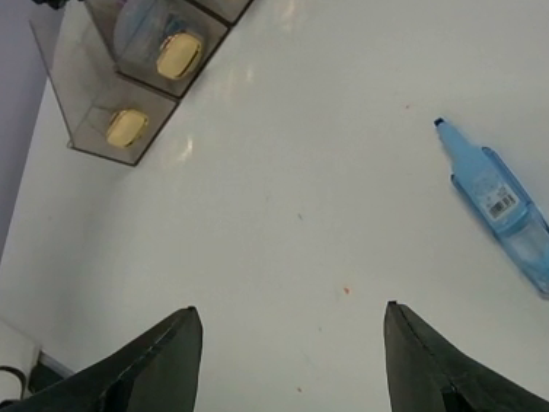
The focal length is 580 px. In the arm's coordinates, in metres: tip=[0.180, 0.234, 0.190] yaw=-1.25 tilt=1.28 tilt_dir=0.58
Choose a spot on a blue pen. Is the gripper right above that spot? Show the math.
Blue pen: at (510, 211)
Going straight down, the gripper lands at: (535, 367)
Gap right in the picture: about 0.002 m
Gap up in the picture: about 0.074 m
Picture right, in the arm's axes = (cos(yaw), sin(yaw)) = (cos(-1.25), sin(-1.25)) = (0.315, -0.949)
Picture up, in the arm's axes = (-sin(yaw), cos(yaw)) = (0.949, 0.315)
Move = gap right * picture right + gap up * picture up = 0.002 * (0.315, -0.949) + 0.074 * (0.949, 0.315) = (0.071, 0.021) m
Goal = tip + move = (0.180, 0.234) + (0.071, 0.021) = (0.251, 0.255) m
Distance to move = sqrt(0.071^2 + 0.021^2) = 0.074 m
Lined up (within 0.02 m)? 0.074 >= 0.02, so no
